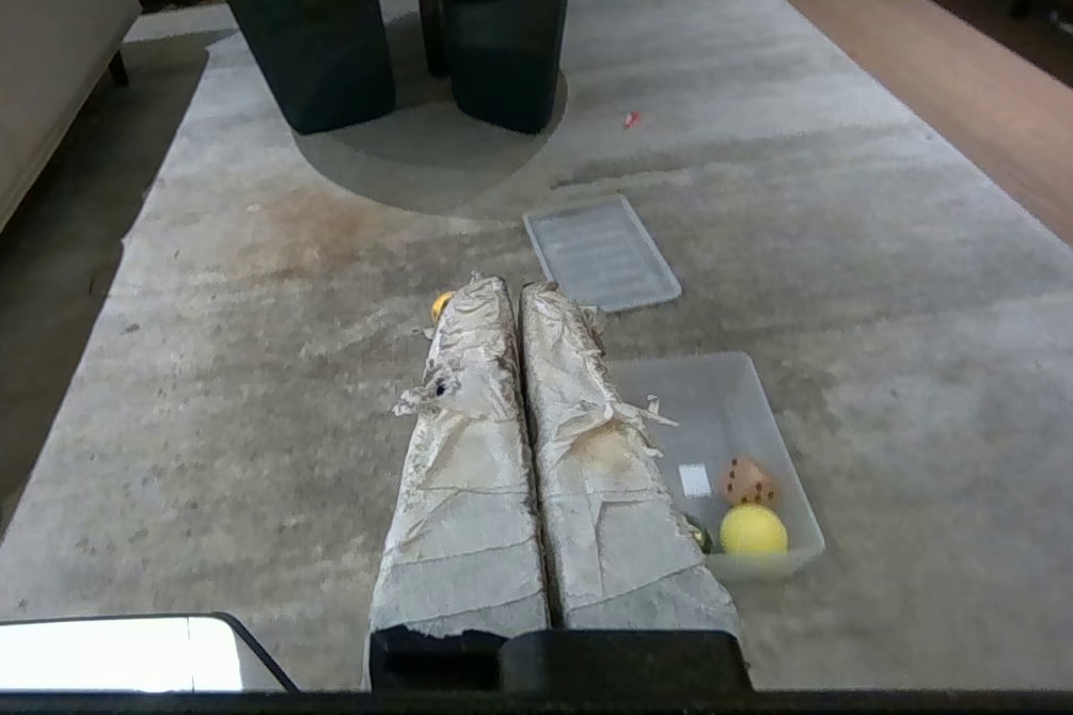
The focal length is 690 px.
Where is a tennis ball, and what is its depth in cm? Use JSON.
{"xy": [753, 535], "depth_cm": 70.7}
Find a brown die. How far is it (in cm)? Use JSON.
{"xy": [747, 489], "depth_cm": 74.6}
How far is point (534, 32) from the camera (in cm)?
123.4
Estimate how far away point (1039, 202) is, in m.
1.11
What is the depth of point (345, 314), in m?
1.10
